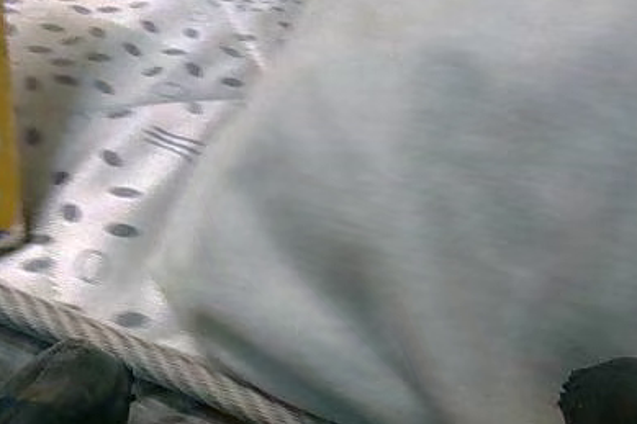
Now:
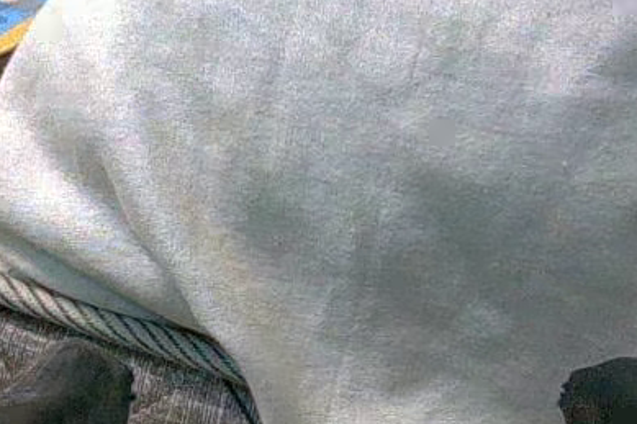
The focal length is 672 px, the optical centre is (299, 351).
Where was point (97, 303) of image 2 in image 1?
[322, 415]
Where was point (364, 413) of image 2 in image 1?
out of view
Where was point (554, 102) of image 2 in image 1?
out of view
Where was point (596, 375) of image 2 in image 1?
on the gripper
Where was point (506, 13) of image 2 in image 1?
out of view
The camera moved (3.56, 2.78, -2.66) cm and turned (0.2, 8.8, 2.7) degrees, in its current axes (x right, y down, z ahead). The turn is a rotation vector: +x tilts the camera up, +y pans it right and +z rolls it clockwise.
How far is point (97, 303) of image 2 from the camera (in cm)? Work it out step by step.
In image 1: (322, 415)
Lens distortion: small
Without the rotation = (322, 415) rotated by (-0.2, -8.8, -2.7) degrees = (222, 419)
Disparity in x = 222 - 97 = 125 px
Pixels from centre = 222 - 299 = -77 px
Depth = (focal length · move right - pixels from centre · move ahead) / disparity = (672 · 3.56 - (-77) · (-2.66)) / 125 = (2392.32 - 204.82) / 125 = 2187.5 / 125 = 17.5 cm
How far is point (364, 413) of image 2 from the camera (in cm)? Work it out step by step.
In image 1: out of view, so can't triangulate
Depth by eye ≈ 15.0 cm
